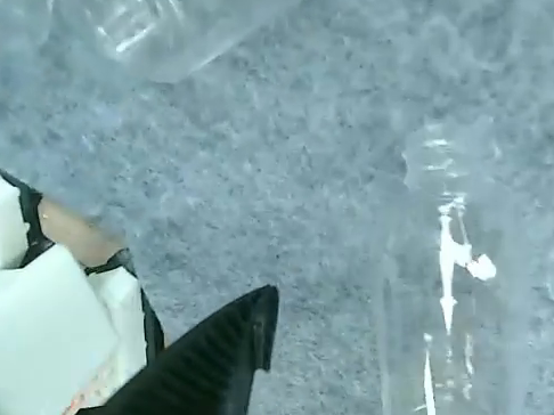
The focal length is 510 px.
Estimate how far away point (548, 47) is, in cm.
12.8
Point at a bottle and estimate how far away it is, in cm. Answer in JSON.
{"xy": [450, 299], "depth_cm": 16.7}
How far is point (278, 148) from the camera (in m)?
0.16
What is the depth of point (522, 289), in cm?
15.9
